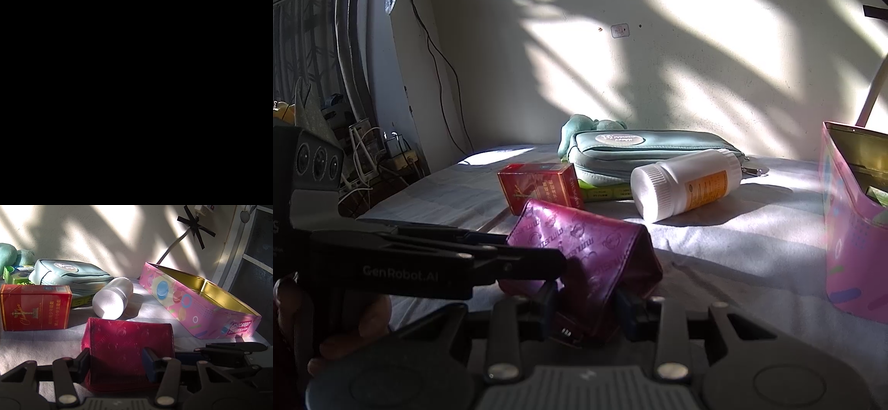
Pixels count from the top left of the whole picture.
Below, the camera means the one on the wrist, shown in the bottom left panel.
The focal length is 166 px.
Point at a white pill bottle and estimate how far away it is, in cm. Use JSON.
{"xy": [114, 299], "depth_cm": 24.7}
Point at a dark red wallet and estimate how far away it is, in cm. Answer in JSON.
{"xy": [129, 345], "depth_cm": 14.7}
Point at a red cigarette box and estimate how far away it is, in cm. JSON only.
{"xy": [34, 307], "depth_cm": 18.0}
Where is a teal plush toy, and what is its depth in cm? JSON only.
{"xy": [7, 258], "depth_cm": 27.9}
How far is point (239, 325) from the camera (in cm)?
31.7
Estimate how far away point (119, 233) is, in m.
0.449
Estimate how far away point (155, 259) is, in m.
0.540
